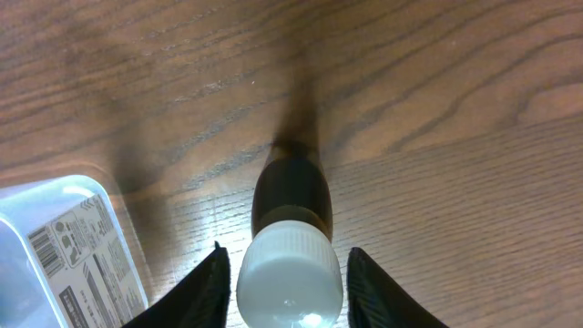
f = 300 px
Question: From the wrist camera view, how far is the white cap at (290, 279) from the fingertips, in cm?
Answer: 1.8 cm

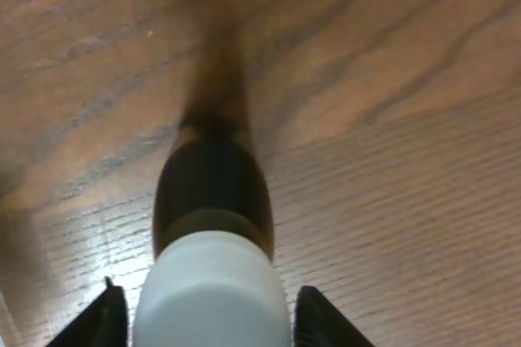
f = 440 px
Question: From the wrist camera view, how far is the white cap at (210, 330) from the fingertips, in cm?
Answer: 1.9 cm

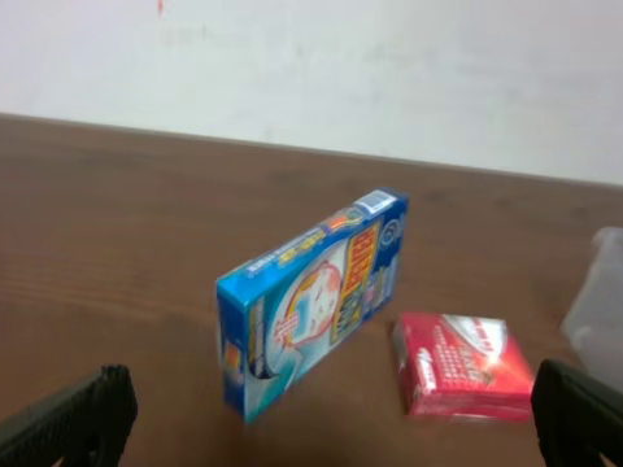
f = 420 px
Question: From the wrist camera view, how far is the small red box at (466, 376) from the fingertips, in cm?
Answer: 21.0 cm

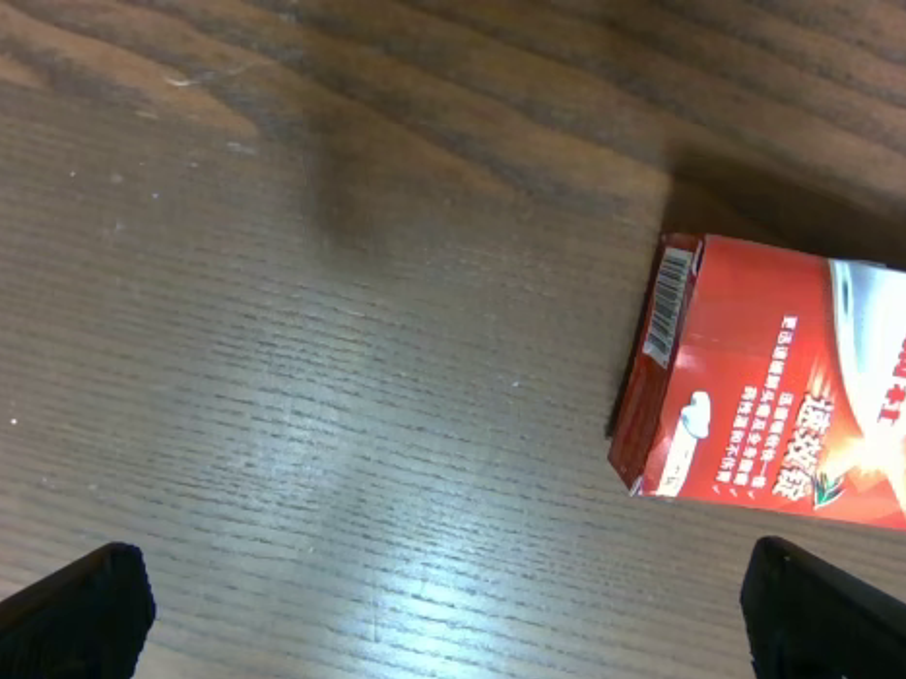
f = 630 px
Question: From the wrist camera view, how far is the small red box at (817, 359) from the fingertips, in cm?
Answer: 12.1 cm

